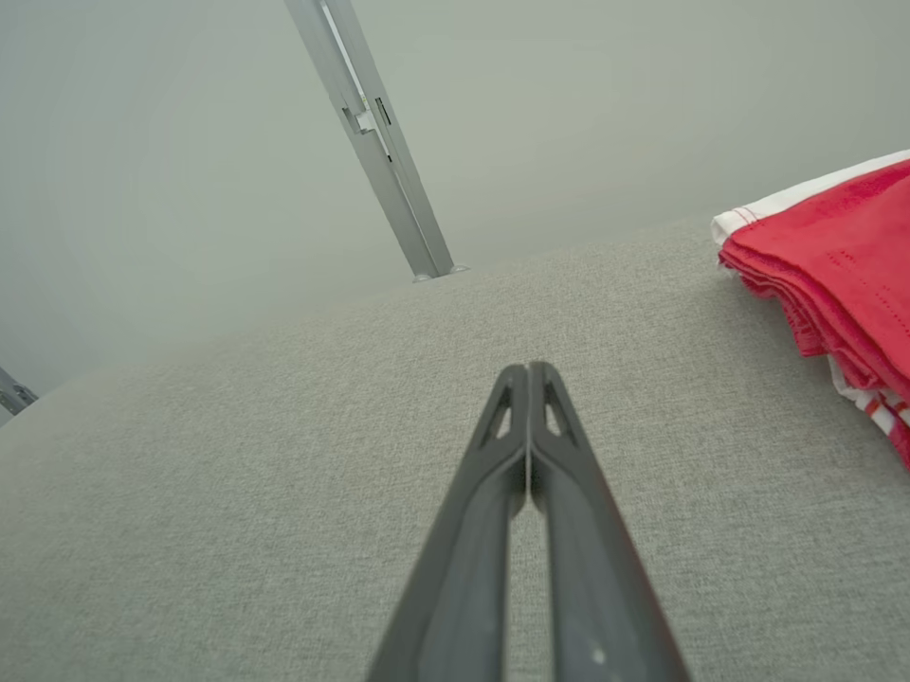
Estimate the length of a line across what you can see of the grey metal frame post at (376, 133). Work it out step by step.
True span ≈ 7.1 cm
Endpoints: (353, 144), (397, 124)
Span in the image = √((397 − 353)² + (144 − 124)²) = 48 px
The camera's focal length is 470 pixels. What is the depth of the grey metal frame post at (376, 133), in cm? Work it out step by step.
Depth = focal length × true span / span in the image = 470 × 7.1 / 48 = 69.5 cm
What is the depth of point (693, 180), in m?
0.654
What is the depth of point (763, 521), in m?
0.177
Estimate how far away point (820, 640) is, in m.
0.145
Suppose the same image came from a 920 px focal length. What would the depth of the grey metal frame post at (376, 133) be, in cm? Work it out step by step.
Depth = focal length × true span / span in the image = 920 × 7.1 / 48 = 136.1 cm
